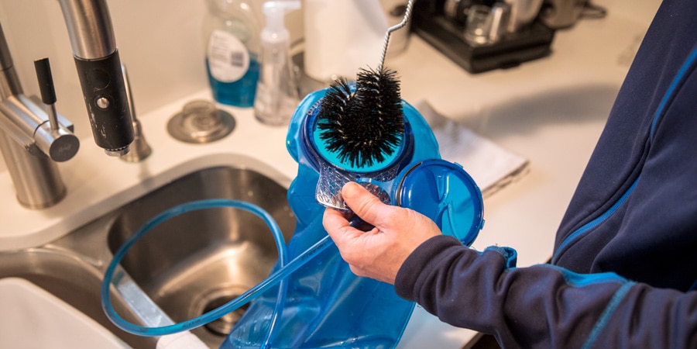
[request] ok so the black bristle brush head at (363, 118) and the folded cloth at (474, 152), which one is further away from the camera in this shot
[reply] The folded cloth.
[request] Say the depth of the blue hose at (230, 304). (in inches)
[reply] Approximately 30.5in.
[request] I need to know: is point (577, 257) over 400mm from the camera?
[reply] Yes.
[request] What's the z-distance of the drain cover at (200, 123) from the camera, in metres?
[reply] Approximately 1.091m.
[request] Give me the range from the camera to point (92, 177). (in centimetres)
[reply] Approximately 100.2cm.
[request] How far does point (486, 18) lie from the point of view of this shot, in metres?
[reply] Approximately 1.233m.
